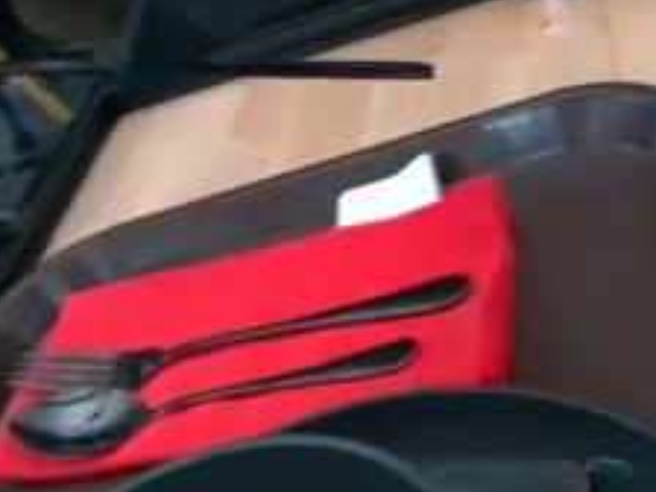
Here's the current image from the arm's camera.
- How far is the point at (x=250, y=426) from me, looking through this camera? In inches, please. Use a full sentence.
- The distance from the camera to the point at (x=250, y=426) is 14.3 inches.
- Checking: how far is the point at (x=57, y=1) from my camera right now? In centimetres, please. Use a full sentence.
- From the lens, the point at (x=57, y=1) is about 251.5 centimetres away.
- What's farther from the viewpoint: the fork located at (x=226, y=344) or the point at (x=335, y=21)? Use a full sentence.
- From the camera's viewpoint, the farther of the fork located at (x=226, y=344) and the point at (x=335, y=21) is the point at (x=335, y=21).
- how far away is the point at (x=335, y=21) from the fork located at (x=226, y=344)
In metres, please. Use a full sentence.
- The real-world distance between the fork located at (x=226, y=344) and the point at (x=335, y=21) is approximately 0.290 metres.
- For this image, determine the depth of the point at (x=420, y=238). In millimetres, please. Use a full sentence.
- The distance from the camera to the point at (x=420, y=238) is 397 millimetres.
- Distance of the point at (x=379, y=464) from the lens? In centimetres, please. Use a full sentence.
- From the viewpoint of this photo, the point at (x=379, y=464) is 21.2 centimetres away.
